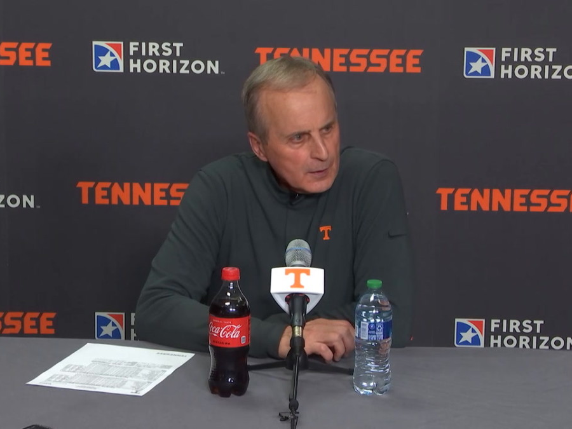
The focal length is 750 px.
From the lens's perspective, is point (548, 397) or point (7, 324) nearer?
point (548, 397)

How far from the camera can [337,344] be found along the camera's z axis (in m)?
1.53

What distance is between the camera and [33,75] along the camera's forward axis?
9.07ft

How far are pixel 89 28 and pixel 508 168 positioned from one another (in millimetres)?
1601

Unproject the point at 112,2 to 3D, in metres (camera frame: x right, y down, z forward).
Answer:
(-0.63, -0.76, 2.73)

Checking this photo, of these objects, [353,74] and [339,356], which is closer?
[339,356]

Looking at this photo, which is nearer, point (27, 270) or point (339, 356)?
point (339, 356)

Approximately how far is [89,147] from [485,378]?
1820mm

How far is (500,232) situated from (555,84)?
1.85ft

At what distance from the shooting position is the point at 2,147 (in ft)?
9.18

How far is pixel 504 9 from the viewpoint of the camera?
267 cm

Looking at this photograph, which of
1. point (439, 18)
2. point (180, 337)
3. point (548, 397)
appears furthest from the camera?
point (439, 18)

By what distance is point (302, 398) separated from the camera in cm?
136

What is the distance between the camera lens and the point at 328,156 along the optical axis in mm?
1881

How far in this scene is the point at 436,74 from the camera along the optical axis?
2710mm

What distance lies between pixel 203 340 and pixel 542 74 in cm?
171

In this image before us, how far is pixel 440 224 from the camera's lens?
109 inches

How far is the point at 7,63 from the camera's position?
9.04ft

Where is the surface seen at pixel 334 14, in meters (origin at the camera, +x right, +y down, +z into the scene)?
(0.17, -0.72, 2.71)

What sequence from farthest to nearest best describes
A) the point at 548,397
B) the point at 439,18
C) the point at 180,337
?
the point at 439,18 → the point at 180,337 → the point at 548,397

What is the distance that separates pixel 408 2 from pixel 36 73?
137 centimetres

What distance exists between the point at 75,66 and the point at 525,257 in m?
1.79

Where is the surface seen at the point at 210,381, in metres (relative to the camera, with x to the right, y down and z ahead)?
(-0.14, 0.31, 1.40)
